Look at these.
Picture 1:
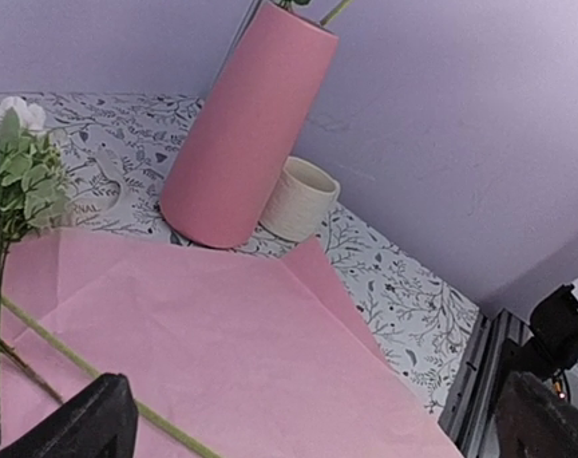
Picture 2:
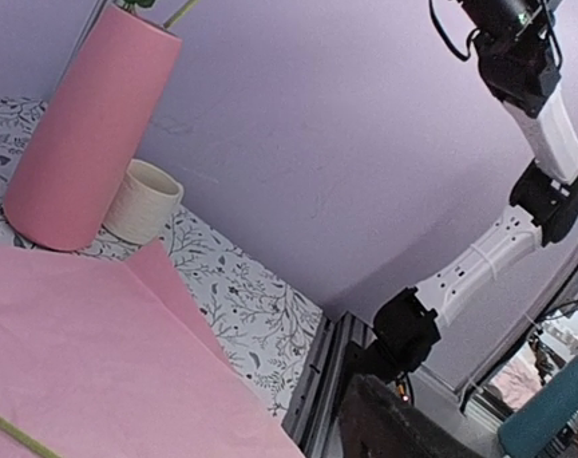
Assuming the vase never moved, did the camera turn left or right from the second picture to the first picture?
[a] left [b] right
a

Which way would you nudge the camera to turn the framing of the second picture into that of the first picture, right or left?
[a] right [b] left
b

